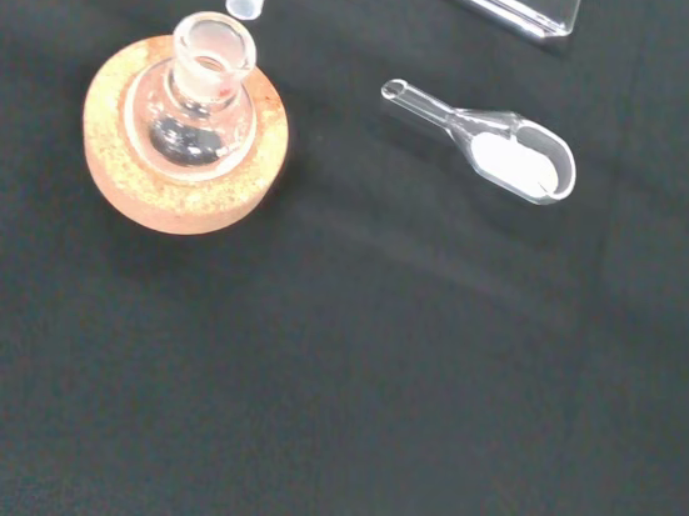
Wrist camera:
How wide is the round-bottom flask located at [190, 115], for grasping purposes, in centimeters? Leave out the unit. 4.7
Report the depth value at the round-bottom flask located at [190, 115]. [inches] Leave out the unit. 11.3
